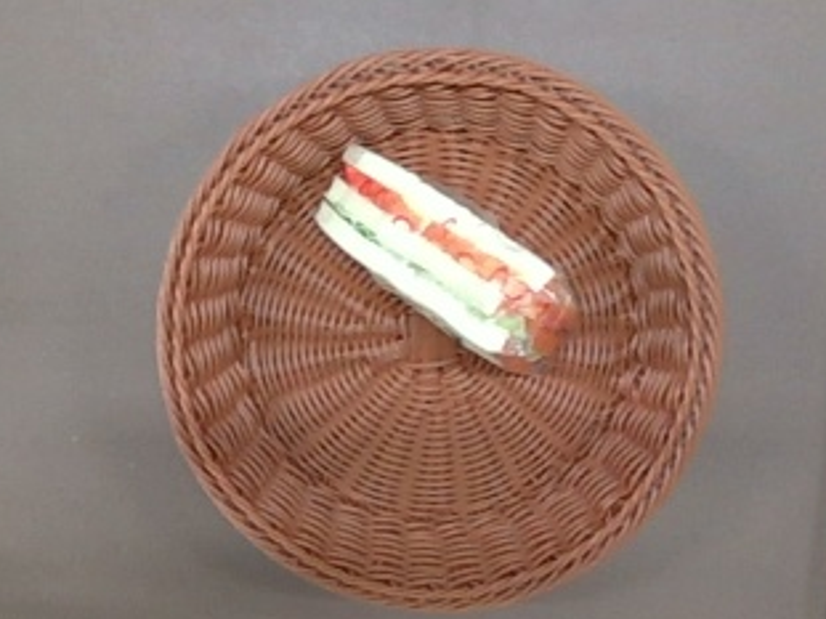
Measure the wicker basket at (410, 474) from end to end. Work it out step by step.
True size: about 28.9 cm
Edges: (160, 330), (718, 330)
Apparent size = 718 - 160 = 558 px
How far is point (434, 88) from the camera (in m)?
0.513
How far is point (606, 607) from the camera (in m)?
0.623
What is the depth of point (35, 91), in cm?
56.8
